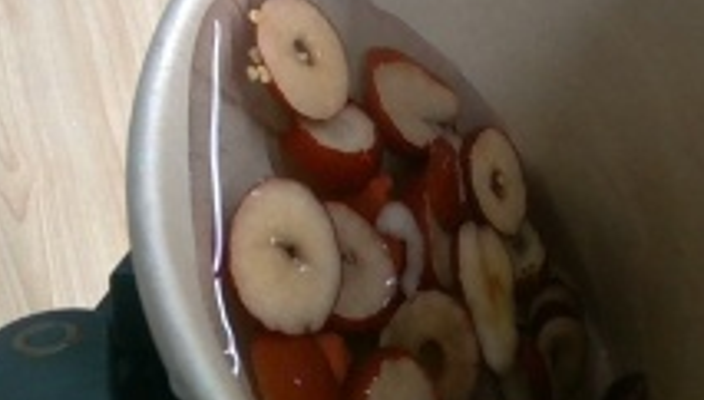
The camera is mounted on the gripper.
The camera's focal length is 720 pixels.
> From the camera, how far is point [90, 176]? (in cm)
About 40.4 cm from the camera.
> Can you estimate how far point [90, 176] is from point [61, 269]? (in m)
Close to 0.054 m.
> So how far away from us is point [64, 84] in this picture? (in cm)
Looks like 40.3 cm.
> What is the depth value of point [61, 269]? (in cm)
Estimated at 38.0 cm.
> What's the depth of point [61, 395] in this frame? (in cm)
Looks like 6.4 cm.
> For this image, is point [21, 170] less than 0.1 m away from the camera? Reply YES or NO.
NO
